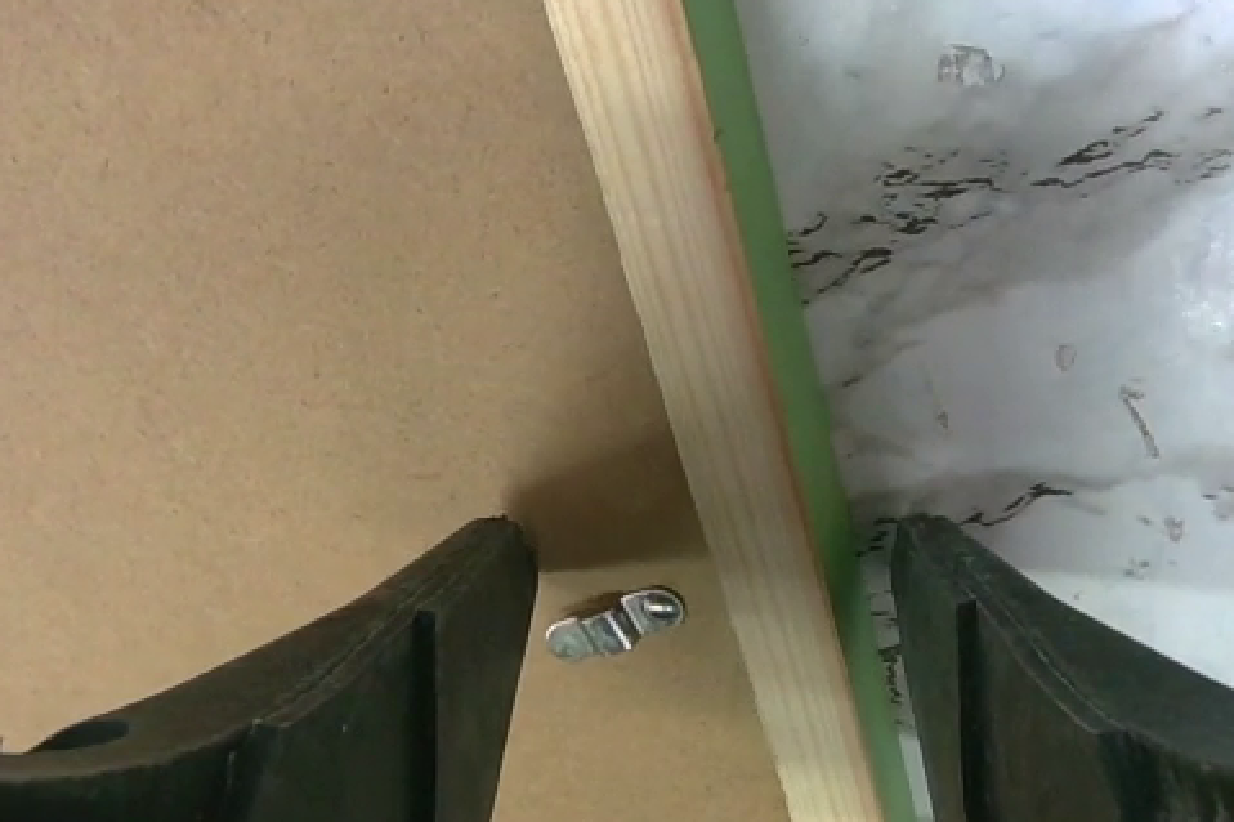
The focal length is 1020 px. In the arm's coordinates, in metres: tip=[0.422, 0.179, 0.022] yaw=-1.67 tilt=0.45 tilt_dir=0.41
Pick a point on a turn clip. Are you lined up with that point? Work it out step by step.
Turn clip: at (614, 622)
Going straight down, the gripper lands at: (715, 538)
Offset right in the picture: about -0.016 m
Offset up in the picture: about -0.018 m
Picture right, in the arm's axes = (cos(yaw), sin(yaw)) = (cos(-1.67), sin(-1.67)) = (-0.099, -0.995)
Picture up, in the arm's axes = (-sin(yaw), cos(yaw)) = (0.995, -0.099)
Move = offset right * picture right + offset up * picture up = -0.016 * (-0.099, -0.995) + (-0.018) * (0.995, -0.099) = (-0.016, 0.018) m
Goal = tip + move = (0.422, 0.179) + (-0.016, 0.018) = (0.406, 0.197) m
Length of the move = sqrt((-0.016)^2 + 0.018^2) = 0.024 m
Lined up (within 0.02 m)? 0.024 >= 0.02, so no
